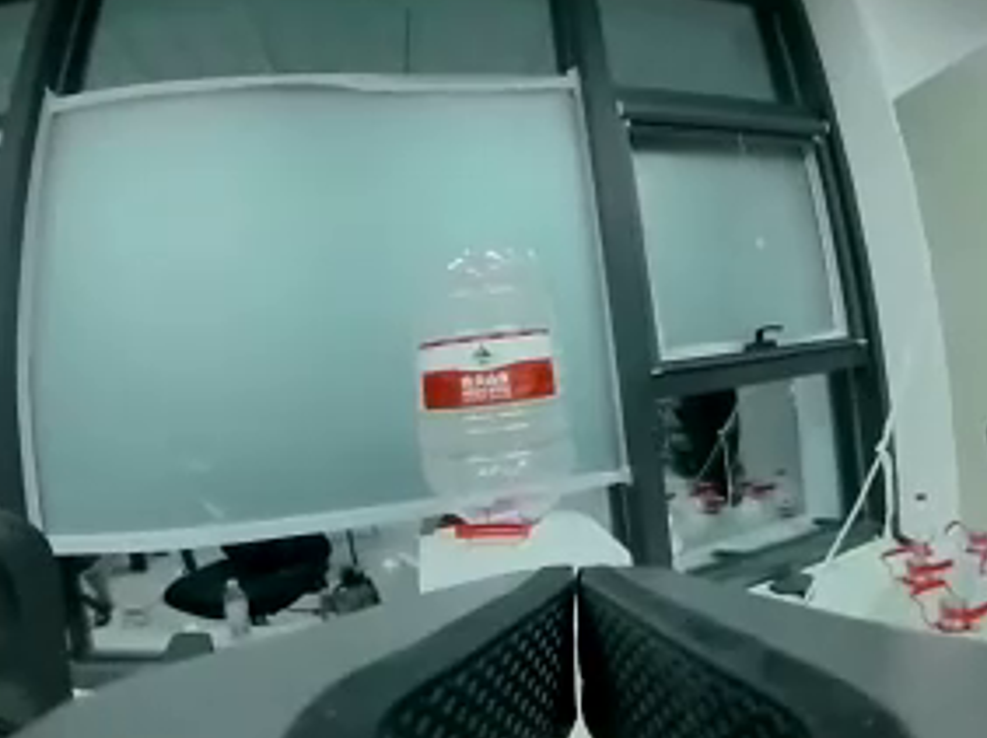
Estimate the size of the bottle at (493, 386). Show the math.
Real size ≈ 39.9 cm
Opposite edges: (488, 249), (500, 525)
Apparent size = sqrt((500 - 488)^2 + (525 - 249)^2) = 276 px
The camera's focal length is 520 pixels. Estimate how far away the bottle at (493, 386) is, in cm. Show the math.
Depth = focal length * real size / apparent size = 520 * 39.9 / 276 = 75.2 cm
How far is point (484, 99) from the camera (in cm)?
143.7
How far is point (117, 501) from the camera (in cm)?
103.4
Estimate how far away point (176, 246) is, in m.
1.149
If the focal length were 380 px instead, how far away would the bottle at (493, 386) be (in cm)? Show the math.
Depth = focal length * real size / apparent size = 380 * 39.9 / 276 = 54.9 cm
